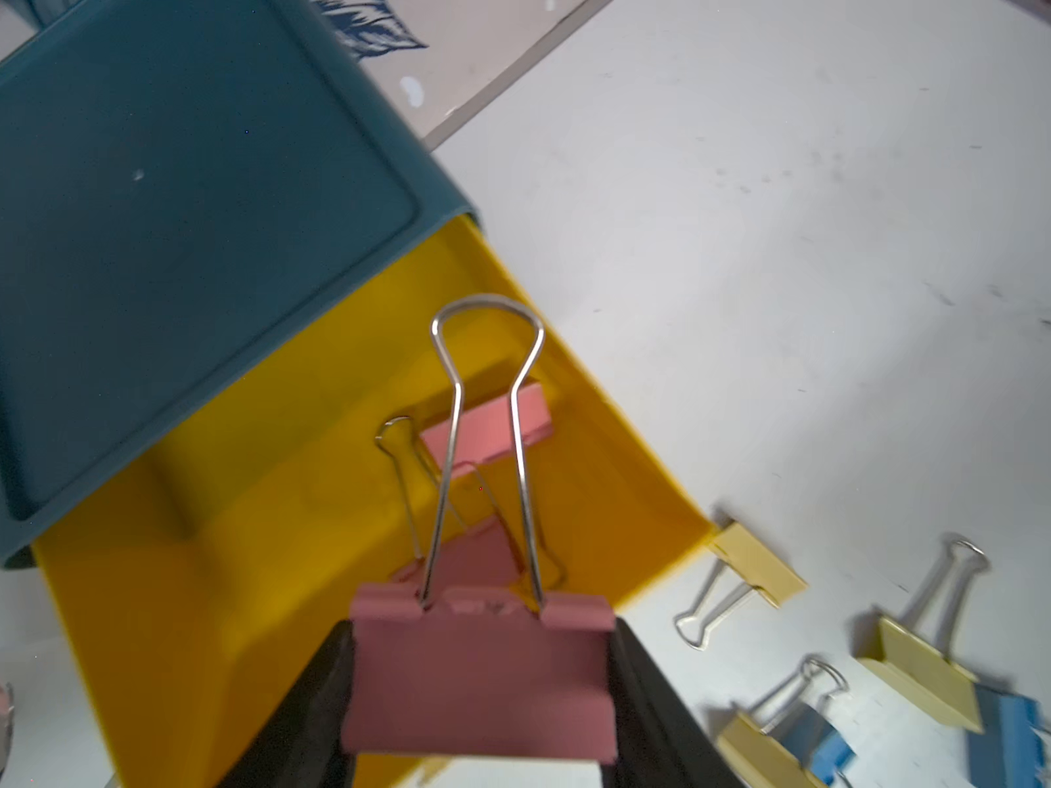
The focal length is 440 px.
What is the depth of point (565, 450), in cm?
18.5
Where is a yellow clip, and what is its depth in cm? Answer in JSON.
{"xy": [766, 576], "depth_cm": 28.4}
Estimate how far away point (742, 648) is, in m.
0.288
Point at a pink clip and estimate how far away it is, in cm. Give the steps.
Position in the image: (477, 677)
Endpoints: (354, 667), (607, 678)
Apparent size = sqrt((607 - 354)^2 + (678 - 667)^2) = 253 px
Actual size: about 4.7 cm
Depth = focal length * actual size / apparent size = 440 * 4.7 / 253 = 8.2 cm
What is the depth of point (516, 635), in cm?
8.3
